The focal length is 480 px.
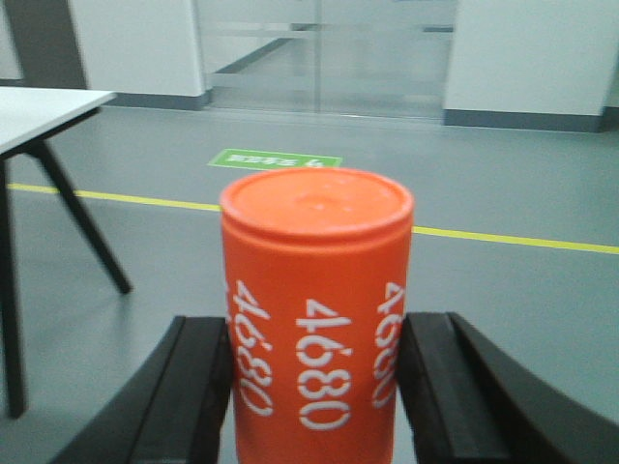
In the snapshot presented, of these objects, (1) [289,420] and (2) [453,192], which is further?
(2) [453,192]

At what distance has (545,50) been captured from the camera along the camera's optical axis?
2.982 metres

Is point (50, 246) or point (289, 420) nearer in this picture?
point (289, 420)

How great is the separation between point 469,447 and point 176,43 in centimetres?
378.3

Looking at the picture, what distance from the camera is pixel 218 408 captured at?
99 millimetres

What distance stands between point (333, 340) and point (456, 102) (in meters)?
3.365

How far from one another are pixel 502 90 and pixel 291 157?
1447 millimetres

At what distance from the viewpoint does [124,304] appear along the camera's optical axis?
1711 millimetres

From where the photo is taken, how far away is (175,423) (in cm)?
8.0

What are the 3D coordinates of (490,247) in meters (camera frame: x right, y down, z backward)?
(0.728, 0.127, -1.918)

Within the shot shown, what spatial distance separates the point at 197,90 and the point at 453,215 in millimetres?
2301

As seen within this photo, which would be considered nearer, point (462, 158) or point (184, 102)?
point (462, 158)

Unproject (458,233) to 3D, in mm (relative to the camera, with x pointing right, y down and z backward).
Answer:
(636, 73, -2026)

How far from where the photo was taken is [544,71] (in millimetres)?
3030

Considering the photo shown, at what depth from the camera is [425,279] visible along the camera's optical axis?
1743 millimetres

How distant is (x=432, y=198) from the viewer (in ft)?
7.640

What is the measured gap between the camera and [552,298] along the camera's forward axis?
5.339 feet

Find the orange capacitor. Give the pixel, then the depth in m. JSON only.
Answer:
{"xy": [318, 309], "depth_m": 0.094}
